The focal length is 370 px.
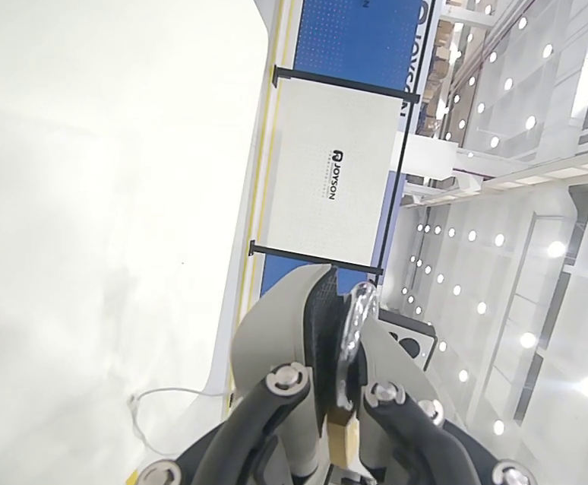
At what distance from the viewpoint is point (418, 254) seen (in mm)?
7288

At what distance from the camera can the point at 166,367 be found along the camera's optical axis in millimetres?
469

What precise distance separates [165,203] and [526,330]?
19.219ft

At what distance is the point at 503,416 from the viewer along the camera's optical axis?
15.836 feet

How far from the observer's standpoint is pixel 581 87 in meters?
4.17

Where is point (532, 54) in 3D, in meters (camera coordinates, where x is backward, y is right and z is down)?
(-5.364, 3.546, -2.849)

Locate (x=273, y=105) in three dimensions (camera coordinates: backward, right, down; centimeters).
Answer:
(-298.7, -15.0, -103.1)

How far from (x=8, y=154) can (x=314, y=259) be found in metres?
2.93

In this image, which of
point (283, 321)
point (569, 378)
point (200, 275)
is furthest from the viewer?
point (569, 378)

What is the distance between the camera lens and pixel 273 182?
306.1 cm

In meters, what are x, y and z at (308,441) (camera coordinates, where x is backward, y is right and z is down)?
(-0.087, 0.003, 0.051)

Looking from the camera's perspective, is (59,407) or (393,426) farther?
(59,407)

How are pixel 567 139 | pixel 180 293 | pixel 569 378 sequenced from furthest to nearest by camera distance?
1. pixel 567 139
2. pixel 569 378
3. pixel 180 293

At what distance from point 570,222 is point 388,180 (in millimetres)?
3406

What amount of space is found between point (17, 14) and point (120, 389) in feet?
1.02

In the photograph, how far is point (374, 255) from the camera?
9.813 ft

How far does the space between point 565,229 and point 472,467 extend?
5.80 meters

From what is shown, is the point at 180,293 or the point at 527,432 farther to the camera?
the point at 527,432

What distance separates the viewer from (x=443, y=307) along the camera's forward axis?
698.6 centimetres

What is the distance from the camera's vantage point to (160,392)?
1.530 feet

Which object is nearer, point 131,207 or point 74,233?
point 74,233

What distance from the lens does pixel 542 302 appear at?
4665 mm

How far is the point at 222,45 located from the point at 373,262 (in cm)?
269.0
